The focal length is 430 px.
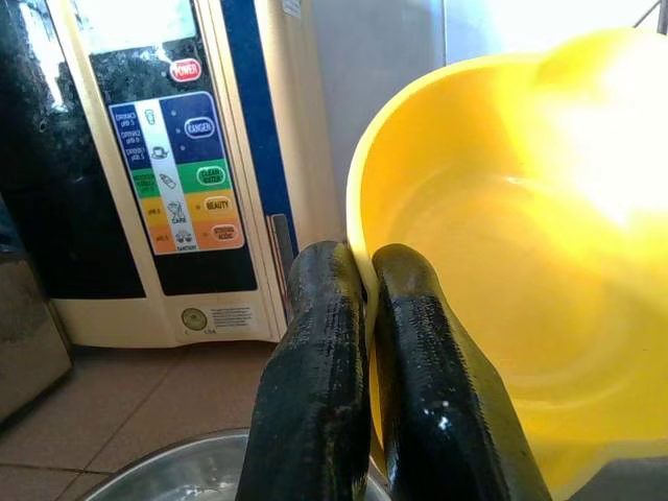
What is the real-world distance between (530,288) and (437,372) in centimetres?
9.9

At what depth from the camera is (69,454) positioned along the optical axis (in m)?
0.257

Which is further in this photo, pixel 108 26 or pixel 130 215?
pixel 130 215

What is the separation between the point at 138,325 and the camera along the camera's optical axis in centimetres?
31.8

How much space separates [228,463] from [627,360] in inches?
7.03

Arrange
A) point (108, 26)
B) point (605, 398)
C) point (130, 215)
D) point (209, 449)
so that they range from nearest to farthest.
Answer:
point (605, 398) < point (209, 449) < point (108, 26) < point (130, 215)

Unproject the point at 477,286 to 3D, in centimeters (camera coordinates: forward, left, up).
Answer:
(14.3, -4.7, -1.3)

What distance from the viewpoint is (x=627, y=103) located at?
0.457 ft

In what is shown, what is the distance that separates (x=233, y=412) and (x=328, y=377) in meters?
0.241

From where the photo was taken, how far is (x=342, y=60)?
1.283 feet

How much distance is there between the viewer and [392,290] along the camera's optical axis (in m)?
0.078

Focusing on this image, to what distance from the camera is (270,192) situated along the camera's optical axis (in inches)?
10.49

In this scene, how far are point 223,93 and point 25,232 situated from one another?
0.616 feet

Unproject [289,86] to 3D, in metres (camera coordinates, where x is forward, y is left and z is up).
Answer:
(0.248, 0.028, 0.097)

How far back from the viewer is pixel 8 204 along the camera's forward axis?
299mm

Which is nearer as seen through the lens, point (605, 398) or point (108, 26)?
point (605, 398)

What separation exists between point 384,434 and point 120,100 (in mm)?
263

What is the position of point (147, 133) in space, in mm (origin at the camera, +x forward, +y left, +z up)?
(262, 118, 73)

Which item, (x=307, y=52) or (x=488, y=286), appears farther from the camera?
(x=307, y=52)

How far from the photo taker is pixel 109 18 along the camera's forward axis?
242mm

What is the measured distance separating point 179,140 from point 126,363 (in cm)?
19.3

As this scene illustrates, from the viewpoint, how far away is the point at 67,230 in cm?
29.7

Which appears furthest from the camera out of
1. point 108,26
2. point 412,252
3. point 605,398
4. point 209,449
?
point 108,26
